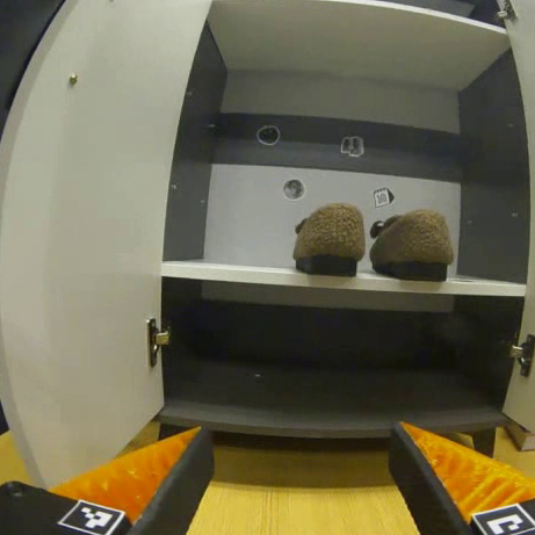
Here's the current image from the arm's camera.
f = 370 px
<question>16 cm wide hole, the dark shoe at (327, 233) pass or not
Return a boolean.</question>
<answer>true</answer>
